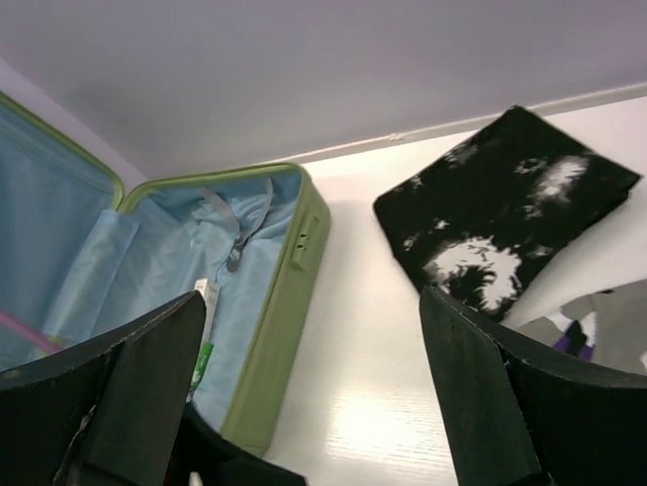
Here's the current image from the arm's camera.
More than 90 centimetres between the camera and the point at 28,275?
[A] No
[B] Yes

[A]

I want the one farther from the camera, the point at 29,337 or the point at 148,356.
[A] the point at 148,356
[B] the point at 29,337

[B]

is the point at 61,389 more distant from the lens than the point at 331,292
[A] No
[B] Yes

[A]

